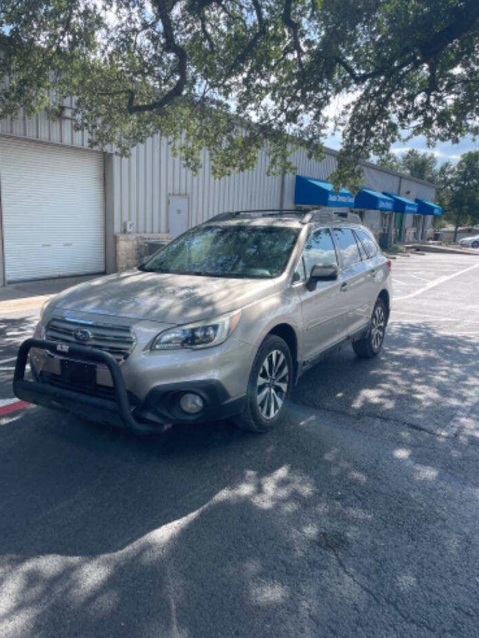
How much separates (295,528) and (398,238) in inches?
1552

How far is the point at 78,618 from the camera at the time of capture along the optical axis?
2.27m

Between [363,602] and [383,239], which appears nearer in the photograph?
[363,602]

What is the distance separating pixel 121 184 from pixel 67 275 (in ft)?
9.50

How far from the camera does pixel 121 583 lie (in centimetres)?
249

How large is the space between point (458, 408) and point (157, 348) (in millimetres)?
3238

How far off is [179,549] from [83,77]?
9.61 meters

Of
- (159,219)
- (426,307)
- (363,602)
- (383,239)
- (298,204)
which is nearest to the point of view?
(363,602)

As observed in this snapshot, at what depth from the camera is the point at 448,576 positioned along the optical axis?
2.62 metres

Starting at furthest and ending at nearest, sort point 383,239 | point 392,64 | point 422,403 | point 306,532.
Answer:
point 383,239, point 392,64, point 422,403, point 306,532

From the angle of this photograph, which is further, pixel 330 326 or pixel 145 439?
pixel 330 326

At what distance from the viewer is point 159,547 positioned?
278cm

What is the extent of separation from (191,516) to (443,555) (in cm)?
145

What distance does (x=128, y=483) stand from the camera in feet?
11.2

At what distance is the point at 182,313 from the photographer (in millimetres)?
3674

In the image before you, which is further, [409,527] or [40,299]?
[40,299]

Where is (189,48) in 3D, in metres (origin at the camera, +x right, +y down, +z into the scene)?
(-1.00, -5.37, 10.00)

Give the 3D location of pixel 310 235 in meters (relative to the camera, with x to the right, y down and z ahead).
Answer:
(0.70, -0.83, 5.03)

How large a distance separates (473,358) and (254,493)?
15.6 ft

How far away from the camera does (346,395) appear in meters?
5.27

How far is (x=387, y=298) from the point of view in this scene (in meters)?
6.97

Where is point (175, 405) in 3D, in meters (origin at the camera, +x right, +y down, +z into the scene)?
(-0.45, 0.61, 3.55)

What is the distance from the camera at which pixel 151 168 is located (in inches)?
569
